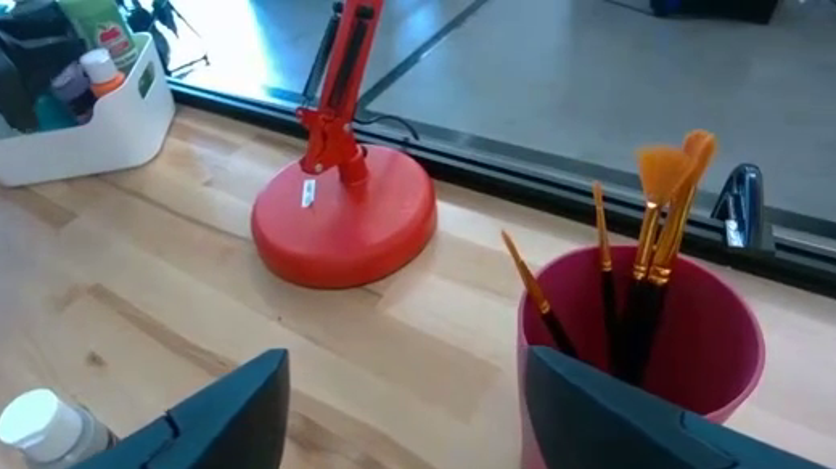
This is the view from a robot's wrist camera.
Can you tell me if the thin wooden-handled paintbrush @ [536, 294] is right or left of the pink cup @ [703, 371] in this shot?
Left.
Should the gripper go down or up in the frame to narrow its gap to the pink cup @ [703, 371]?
Down.
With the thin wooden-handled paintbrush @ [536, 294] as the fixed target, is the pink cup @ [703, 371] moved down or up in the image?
Up.
